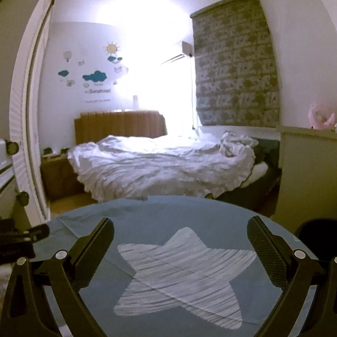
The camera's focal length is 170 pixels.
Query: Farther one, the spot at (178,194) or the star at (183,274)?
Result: spot at (178,194)
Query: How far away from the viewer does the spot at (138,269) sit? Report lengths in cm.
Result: 21.1
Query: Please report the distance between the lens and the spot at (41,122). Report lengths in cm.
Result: 176.8
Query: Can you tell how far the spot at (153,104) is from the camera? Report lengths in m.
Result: 2.874
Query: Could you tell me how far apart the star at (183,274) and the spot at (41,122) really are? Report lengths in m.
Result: 2.548
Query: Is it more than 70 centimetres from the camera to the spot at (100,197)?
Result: yes
